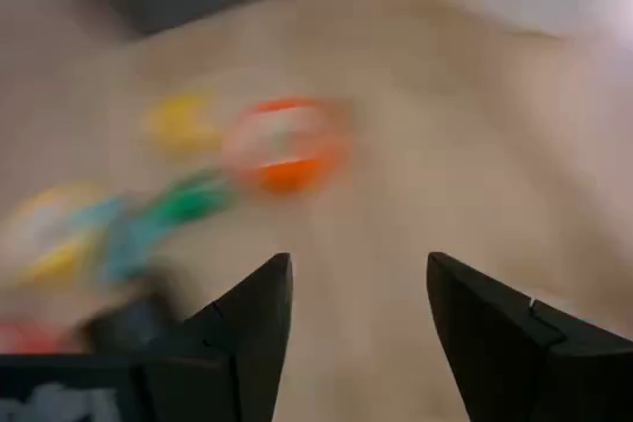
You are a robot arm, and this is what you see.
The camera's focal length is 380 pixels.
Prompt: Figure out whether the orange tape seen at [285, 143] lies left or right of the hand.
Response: Left.

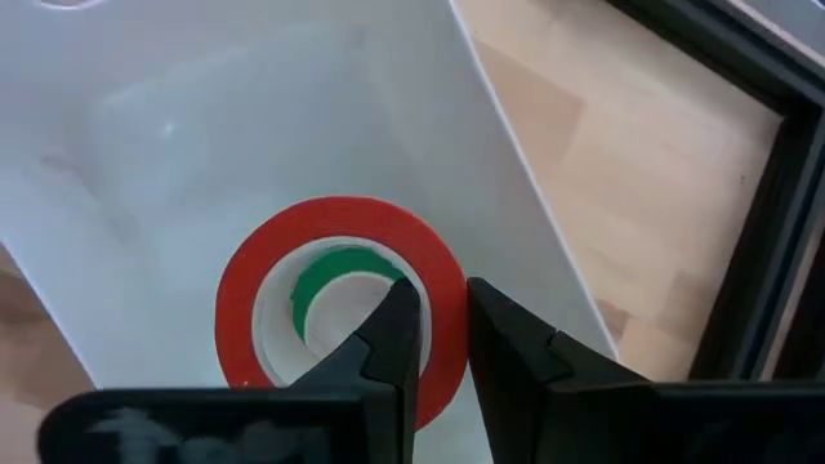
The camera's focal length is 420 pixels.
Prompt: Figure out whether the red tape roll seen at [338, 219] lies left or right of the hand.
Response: Left.

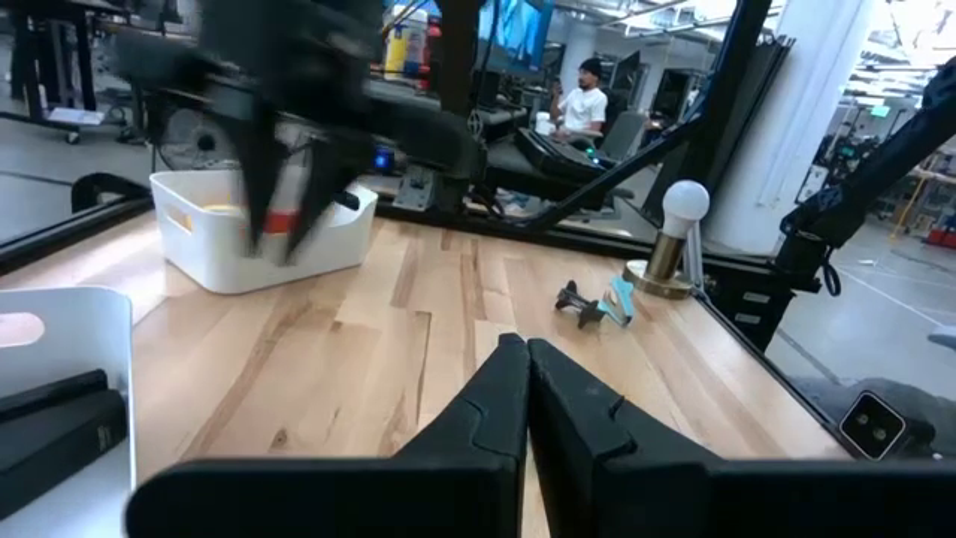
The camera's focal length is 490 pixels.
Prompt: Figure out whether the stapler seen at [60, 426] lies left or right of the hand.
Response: Left.

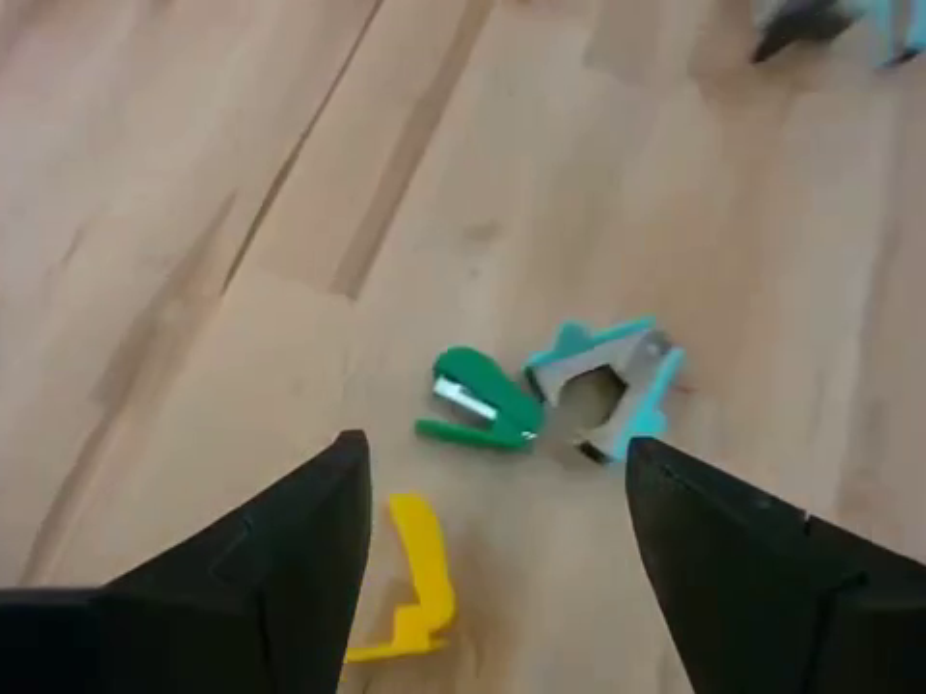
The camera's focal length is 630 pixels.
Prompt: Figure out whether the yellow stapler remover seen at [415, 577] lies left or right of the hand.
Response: Left.

